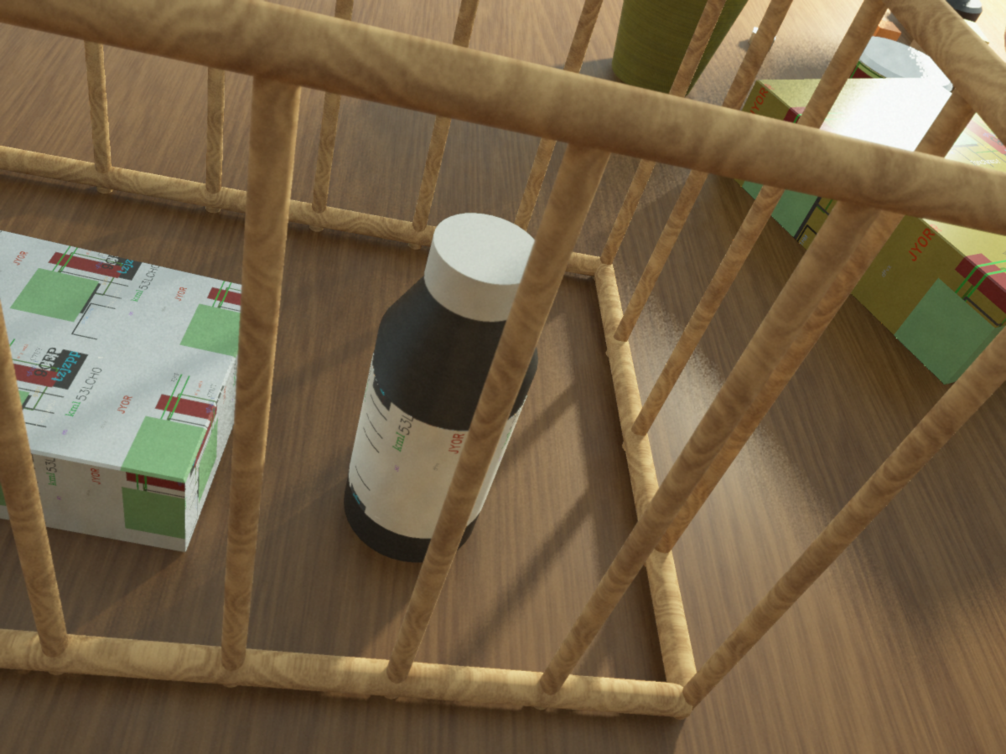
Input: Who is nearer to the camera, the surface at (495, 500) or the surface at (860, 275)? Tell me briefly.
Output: The surface at (860, 275) is nearer.
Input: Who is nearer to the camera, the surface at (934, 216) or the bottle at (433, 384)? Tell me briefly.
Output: The surface at (934, 216) is nearer.
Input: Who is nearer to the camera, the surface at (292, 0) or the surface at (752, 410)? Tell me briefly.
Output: The surface at (752, 410) is nearer.
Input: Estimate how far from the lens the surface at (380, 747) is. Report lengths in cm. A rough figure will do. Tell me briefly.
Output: Looks like 25 cm.
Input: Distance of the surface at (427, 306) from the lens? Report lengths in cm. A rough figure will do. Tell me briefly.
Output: It's roughly 23 cm from the lens.
